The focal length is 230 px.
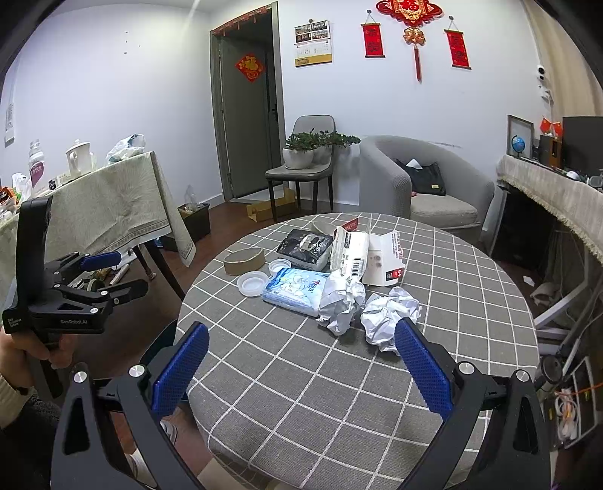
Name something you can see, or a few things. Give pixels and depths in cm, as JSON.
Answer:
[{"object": "tape roll", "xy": [244, 260], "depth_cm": 33.5}, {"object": "blue-white tissue pack", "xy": [296, 288], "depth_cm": 25.5}, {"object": "opened carton", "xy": [377, 256], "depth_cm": 29.4}, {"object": "round checked table", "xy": [471, 294], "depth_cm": 24.1}, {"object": "black pouch", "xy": [305, 244], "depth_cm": 32.1}]

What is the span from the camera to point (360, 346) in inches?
7.93

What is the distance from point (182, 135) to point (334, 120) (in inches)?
55.64

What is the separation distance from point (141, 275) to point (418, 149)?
78.00 inches

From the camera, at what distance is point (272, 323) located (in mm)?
237

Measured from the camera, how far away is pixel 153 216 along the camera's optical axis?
0.630 metres

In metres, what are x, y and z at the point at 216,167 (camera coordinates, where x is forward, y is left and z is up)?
(2.286, 0.927, 0.940)

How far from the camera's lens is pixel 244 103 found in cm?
218.1

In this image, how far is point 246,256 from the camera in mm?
339

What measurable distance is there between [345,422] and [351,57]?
1.936 meters

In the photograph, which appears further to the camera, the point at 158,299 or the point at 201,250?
the point at 201,250

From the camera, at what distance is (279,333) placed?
224 mm

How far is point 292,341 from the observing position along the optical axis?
21.4cm

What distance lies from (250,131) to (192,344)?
278.6 cm

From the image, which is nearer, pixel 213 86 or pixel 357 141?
pixel 357 141

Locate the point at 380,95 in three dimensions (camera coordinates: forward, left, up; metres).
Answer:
(1.292, -0.561, 1.122)

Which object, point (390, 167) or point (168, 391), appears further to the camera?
point (390, 167)

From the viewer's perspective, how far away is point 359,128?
1.488 metres
